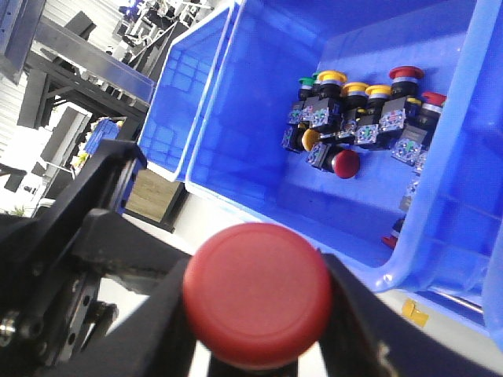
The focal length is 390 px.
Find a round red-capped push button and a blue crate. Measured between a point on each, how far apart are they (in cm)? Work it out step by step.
Round red-capped push button: pixel (257, 290), depth ≈ 9.4 cm
Blue crate: pixel (171, 127), depth ≈ 103.0 cm
Offset in the image plane ≈ 26.5 cm
Depth offset = 103.0 - 9.4 = 93.6 cm
Straight-line distance = sqrt(offset in the image plane^2 + depth offset^2) = sqrt(26.5^2 + 93.6^2) = 97.3 cm
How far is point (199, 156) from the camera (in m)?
0.591
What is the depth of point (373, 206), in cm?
46.3
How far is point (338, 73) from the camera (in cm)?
52.6
